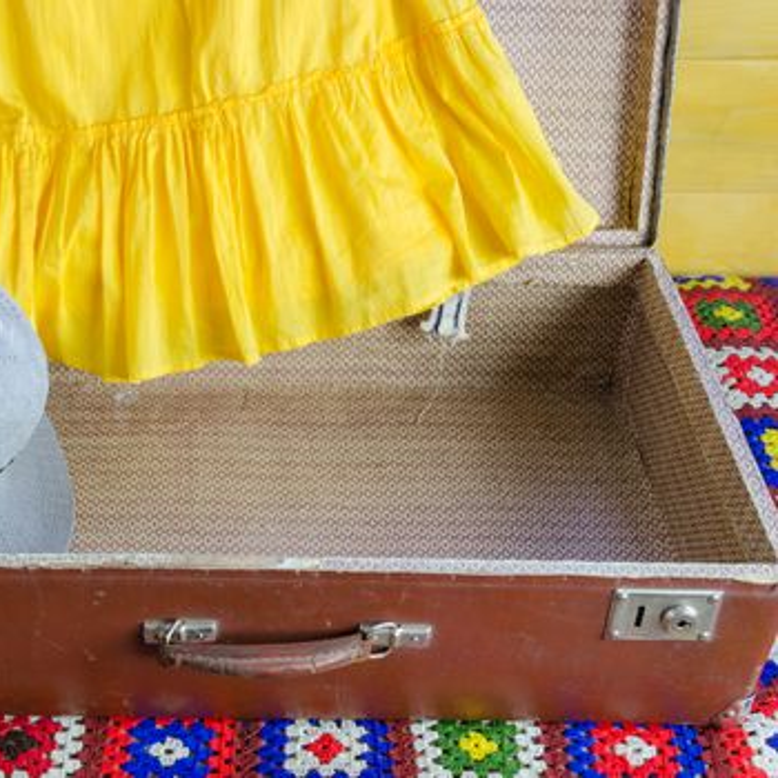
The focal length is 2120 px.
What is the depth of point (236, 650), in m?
1.401
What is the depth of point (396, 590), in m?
1.386
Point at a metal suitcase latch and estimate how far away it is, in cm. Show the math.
Pixel: (663, 614)
Edge pixels: (607, 616), (719, 612)
Size in pixels = √((719 - 607)² + (616 - 612)²) = 112 px
Real size ≈ 7.3 cm
Distance = focal length · real size / size in pixels = 2120 · 7.3 / 112 = 138.2 cm
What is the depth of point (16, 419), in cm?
139.7
